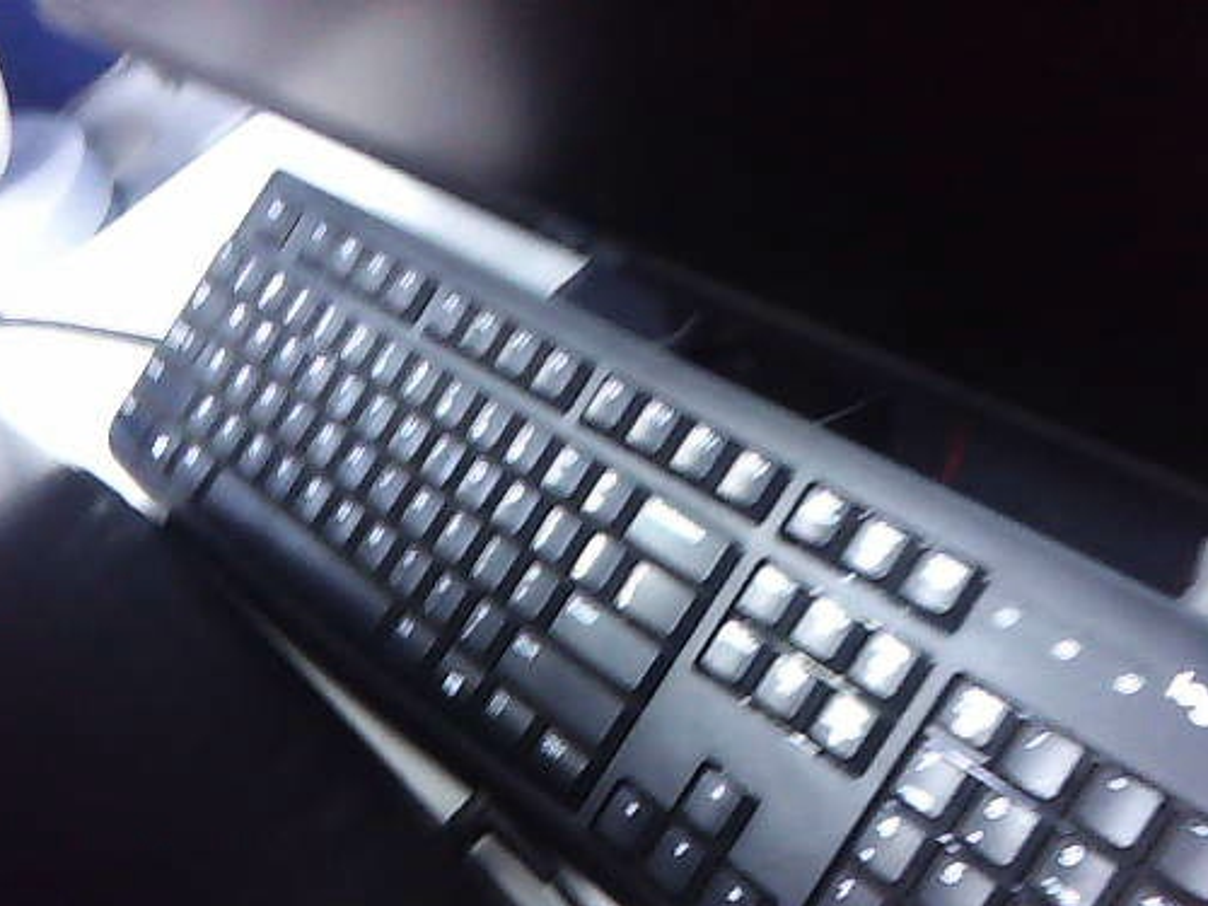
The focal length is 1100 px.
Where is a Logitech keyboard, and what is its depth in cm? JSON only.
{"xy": [960, 803], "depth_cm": 24.6}
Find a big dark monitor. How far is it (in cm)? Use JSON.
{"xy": [1093, 211], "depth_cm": 16.8}
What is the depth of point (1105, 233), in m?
0.17
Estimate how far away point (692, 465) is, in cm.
30.1
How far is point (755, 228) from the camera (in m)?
0.23
